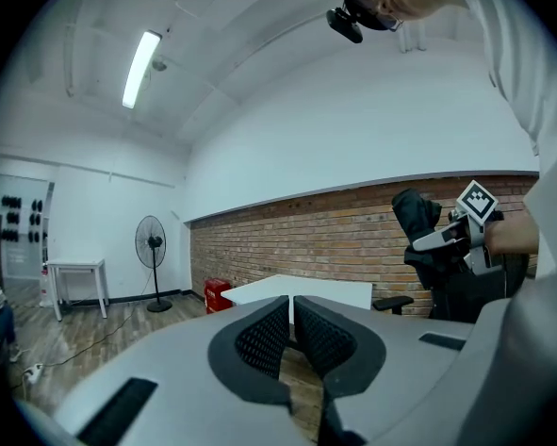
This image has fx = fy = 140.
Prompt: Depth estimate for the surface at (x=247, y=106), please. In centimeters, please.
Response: 164.1

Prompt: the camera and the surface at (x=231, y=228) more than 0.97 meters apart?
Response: yes

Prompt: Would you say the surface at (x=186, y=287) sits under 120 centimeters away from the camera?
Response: no

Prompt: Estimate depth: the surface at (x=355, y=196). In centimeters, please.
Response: 94.0

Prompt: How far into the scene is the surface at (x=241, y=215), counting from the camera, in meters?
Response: 1.638

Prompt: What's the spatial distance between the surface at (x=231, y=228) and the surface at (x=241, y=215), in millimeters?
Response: 238

